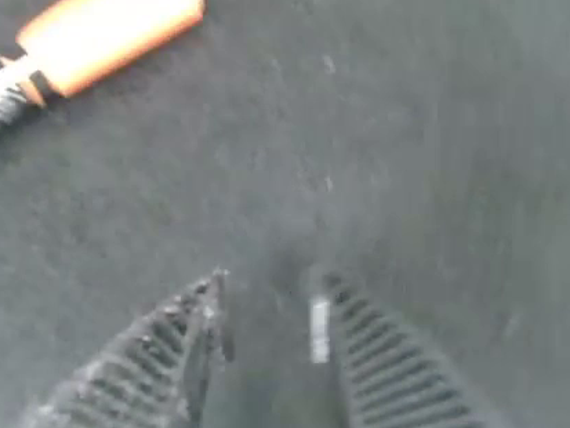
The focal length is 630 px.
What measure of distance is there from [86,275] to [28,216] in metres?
0.019

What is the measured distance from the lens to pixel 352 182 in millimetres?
166

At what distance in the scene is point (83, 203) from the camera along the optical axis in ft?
0.487

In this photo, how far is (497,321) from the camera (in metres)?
0.172

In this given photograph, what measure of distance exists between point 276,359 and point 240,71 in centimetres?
7.4

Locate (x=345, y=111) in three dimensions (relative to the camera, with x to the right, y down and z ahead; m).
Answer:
(0.016, -0.028, 0.168)

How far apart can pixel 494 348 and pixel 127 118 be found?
114mm

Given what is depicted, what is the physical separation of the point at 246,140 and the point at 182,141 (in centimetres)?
1.6

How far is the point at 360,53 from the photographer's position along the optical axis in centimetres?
17.1

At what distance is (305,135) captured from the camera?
164 mm

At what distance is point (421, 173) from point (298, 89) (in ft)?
0.134

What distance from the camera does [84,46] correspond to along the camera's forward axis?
0.143 meters

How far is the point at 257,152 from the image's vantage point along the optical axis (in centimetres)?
16.0

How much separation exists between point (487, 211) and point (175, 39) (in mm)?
96

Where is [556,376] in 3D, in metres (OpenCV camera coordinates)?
(0.075, 0.045, 0.175)

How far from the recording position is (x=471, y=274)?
17.2cm

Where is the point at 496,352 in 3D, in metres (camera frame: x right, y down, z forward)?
(0.057, 0.038, 0.171)

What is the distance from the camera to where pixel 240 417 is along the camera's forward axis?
0.153 metres
